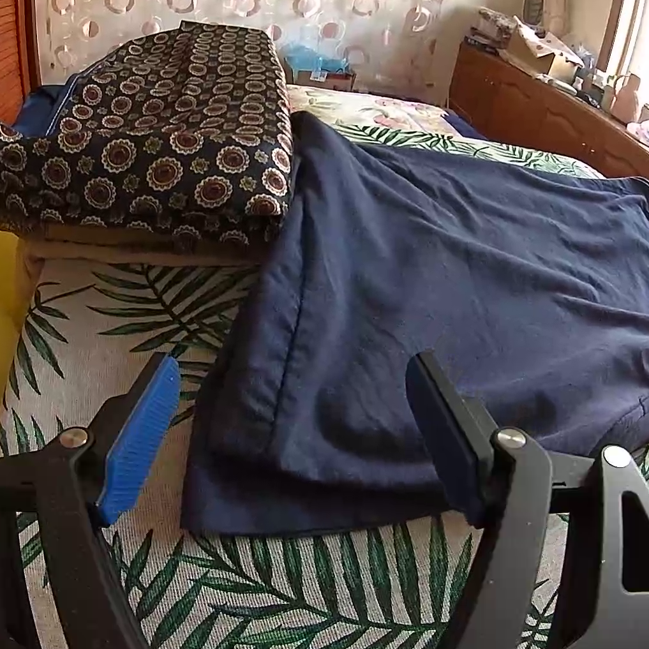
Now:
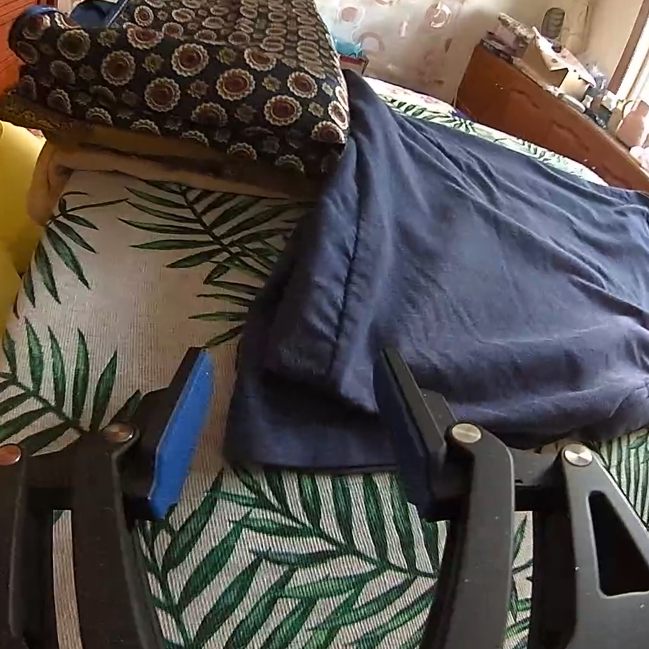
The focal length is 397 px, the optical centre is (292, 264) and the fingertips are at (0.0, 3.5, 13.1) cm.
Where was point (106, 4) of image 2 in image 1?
[56, 88]
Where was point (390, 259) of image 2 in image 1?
[342, 320]
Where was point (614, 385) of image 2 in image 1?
[595, 418]
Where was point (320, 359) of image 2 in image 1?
[259, 439]
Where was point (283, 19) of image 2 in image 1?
[232, 71]
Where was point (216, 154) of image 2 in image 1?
[164, 237]
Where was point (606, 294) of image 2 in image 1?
[596, 307]
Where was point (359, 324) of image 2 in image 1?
[299, 399]
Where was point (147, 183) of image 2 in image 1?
[111, 266]
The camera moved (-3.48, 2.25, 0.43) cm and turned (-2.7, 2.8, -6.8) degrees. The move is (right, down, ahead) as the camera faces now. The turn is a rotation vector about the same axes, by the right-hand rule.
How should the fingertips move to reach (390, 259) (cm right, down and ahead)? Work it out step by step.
Match in image 1: (342, 320)
Lens distortion: small
Corrected for the turn = (342, 320) rotated by (2.7, -2.8, 6.8) degrees = (316, 305)
Parallax in x = 316 - 390 = -74 px
Pixels from centre = 316 - 292 = 24 px
Depth = (focal length × move right - pixels from centre × move ahead) / parallax = (397 × (-3.48) - 24 × 0.43) / (-74) = (-1381.56 - 10.32) / (-74) = -1391.88 / (-74) = 18.8 cm
Right of the camera ≈ 4.8 cm
Down from the camera ≈ -0.2 cm
Offset = (right, down, depth) - fingertips = (4.8, -0.2, 18.8) - (0.0, 3.5, 13.1) = (4.8, -3.7, 5.7) cm
Between the fingers? no
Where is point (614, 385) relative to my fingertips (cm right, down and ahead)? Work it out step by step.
Match in image 1: (595, 418)
Lens distortion: too large to triangulate
Depth ≈ 14.1 cm
Right of the camera ≈ 16.0 cm
Down from the camera ≈ 6.0 cm
Offset = (right, down, depth) - fingertips = (16.0, 6.0, 14.1) - (0.0, 3.5, 13.1) = (16.0, 2.5, 1.0) cm
Between the fingers? no
